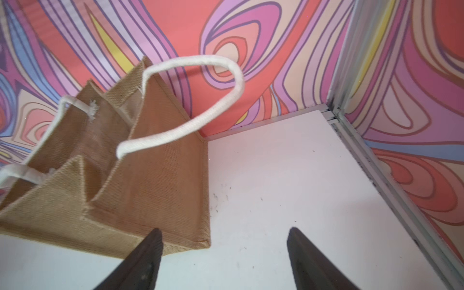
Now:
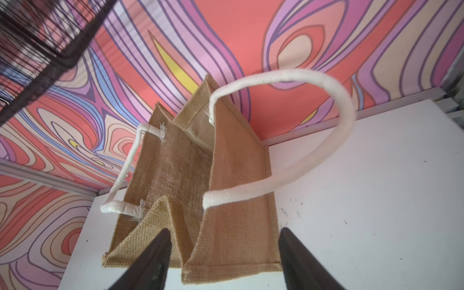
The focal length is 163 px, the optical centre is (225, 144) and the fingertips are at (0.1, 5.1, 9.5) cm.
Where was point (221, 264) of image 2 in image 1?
[135, 223]
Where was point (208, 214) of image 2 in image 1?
[122, 162]
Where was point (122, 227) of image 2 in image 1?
[19, 192]
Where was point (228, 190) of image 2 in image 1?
[142, 138]
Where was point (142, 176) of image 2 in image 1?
[57, 146]
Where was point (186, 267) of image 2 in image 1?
[88, 204]
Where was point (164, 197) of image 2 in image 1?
[79, 156]
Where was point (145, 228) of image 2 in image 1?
[50, 190]
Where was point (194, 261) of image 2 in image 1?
[100, 204]
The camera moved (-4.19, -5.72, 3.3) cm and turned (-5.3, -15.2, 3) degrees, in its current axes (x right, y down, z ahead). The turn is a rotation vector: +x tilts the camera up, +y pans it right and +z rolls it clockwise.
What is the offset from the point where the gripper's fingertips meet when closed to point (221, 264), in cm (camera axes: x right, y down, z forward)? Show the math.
Same point in image 1: (135, 223)
Lens distortion: small
With the camera's turn undone = (135, 223) rotated by (5.3, 15.2, -3) degrees = (191, 202)
Parallax in y = 202 - 264 = -62 px
Pixels from centre = 202 - 144 = 58 px
Depth = (focal length × move down - pixels from centre × move ahead) / parallax = (163 × (-5.72) - 58 × 3.3) / (-62) = (-932.36 - 191.4) / (-62) = -1123.76 / (-62) = 18.1 cm
Right of the camera ≈ -0.5 cm
Down from the camera ≈ 12.5 cm
Offset = (right, down, depth) - fingertips = (-0.5, 12.5, 18.1) - (0.1, 5.1, 9.5) = (-0.6, 7.4, 8.6) cm
Between the fingers? no
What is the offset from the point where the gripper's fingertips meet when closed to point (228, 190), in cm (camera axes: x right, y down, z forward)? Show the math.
Same point in image 1: (142, 138)
Lens distortion: small
With the camera's turn undone = (142, 138) rotated by (5.3, 15.2, -3) degrees = (190, 127)
Parallax in y = 127 - 190 = -63 px
Pixels from centre = 127 - 144 = -17 px
Depth = (focal length × move down - pixels from centre × move ahead) / parallax = (163 × (-5.72) - (-17) × 3.3) / (-63) = (-932.36 - (-56.1)) / (-63) = -876.26 / (-63) = 13.9 cm
Right of the camera ≈ 0.2 cm
Down from the camera ≈ 3.6 cm
Offset = (right, down, depth) - fingertips = (0.2, 3.6, 13.9) - (0.1, 5.1, 9.5) = (0.1, -1.5, 4.4) cm
Between the fingers? no
